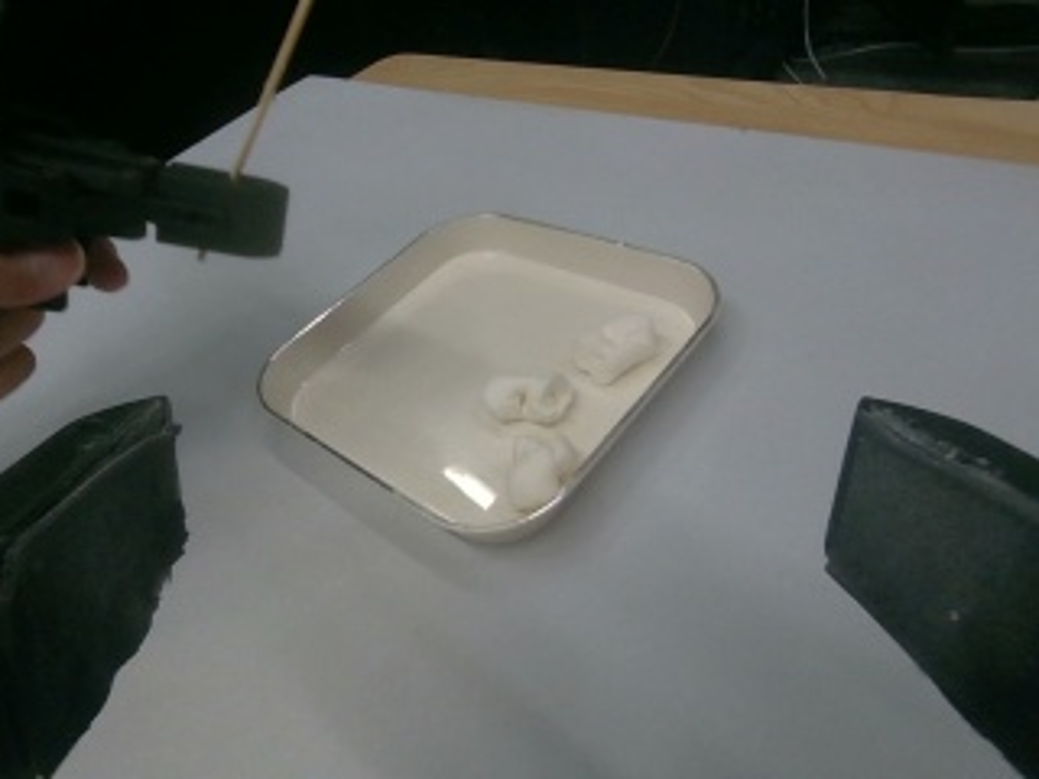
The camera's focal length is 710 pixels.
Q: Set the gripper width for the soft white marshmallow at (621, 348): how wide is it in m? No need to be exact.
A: 0.02 m
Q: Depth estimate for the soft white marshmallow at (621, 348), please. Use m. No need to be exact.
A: Its depth is about 0.27 m.
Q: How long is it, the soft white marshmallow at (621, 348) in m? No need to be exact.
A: 0.03 m or so.
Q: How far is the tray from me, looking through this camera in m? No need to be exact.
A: The camera is 0.31 m from the tray.
